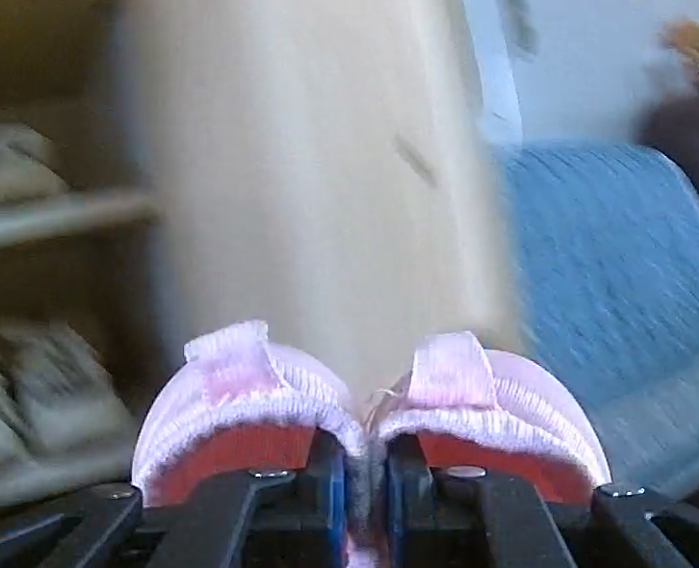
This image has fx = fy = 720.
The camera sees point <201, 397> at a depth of 12 centimeters.
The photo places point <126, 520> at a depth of 8 centimeters.
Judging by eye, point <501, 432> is 11 centimeters from the camera.
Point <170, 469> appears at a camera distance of 11 centimeters.
